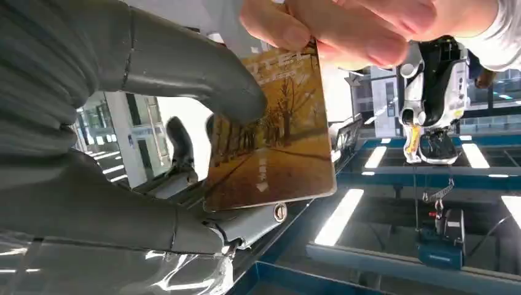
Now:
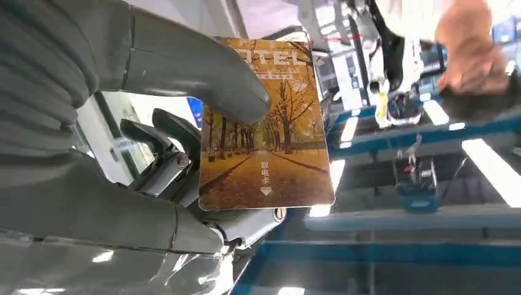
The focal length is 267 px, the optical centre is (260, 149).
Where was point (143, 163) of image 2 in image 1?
[156, 154]
